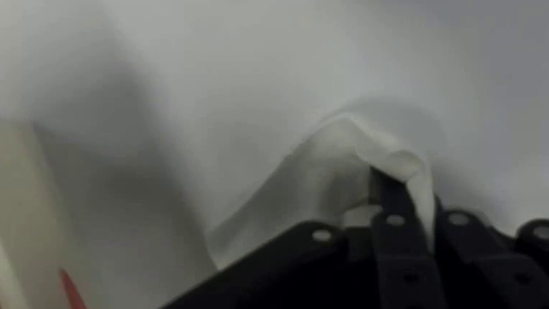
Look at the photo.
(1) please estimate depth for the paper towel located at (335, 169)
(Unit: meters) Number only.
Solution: 0.166
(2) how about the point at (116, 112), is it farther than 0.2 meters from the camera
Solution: No.
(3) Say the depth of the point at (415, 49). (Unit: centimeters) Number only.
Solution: 17.9
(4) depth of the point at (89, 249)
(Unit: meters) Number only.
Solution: 0.161
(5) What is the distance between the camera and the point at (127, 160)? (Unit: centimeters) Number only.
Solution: 16.3
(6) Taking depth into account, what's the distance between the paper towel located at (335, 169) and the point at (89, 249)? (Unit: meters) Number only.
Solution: 0.077
